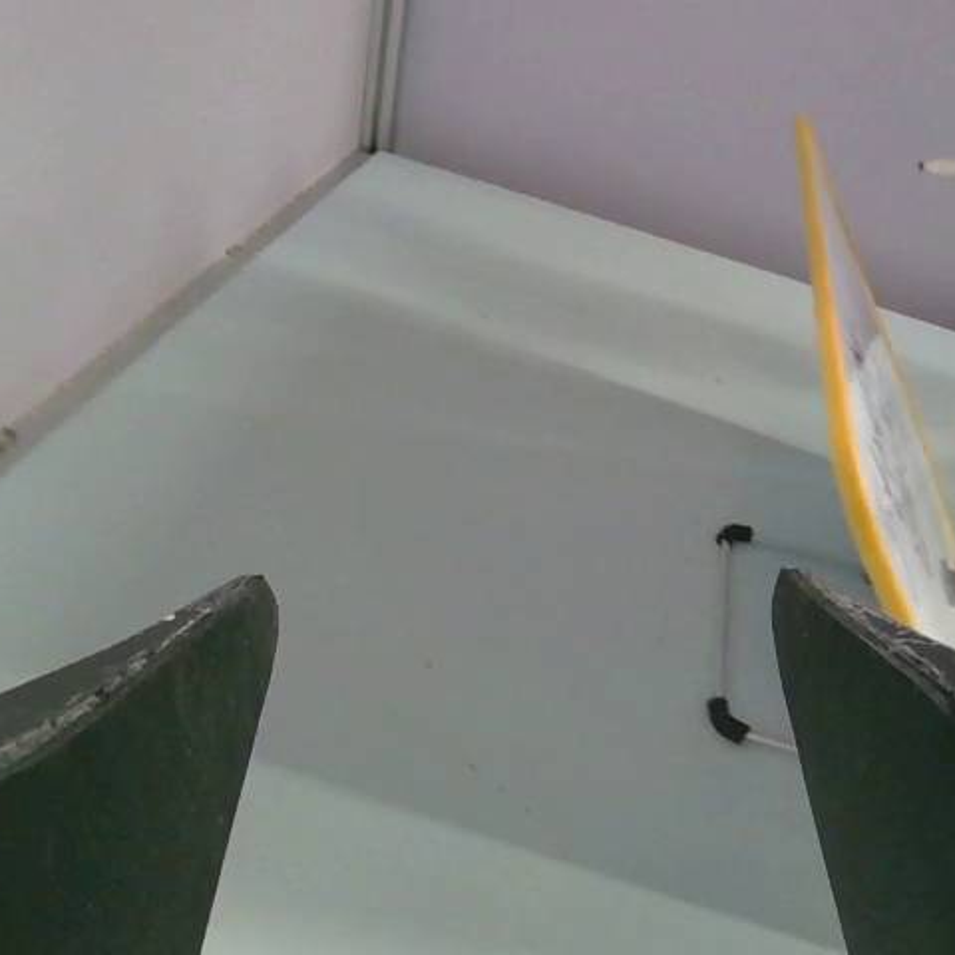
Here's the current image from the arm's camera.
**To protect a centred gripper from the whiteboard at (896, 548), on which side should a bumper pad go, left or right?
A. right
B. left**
A

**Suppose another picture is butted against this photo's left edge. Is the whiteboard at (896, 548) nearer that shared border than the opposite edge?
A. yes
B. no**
B

